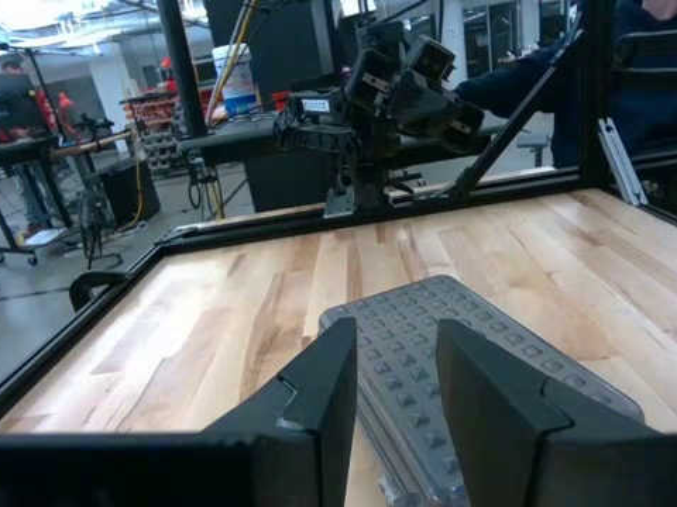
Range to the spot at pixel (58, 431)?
About 15.3 in

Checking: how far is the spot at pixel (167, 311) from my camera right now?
About 22.7 in

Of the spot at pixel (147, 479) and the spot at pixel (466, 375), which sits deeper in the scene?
The spot at pixel (466, 375)

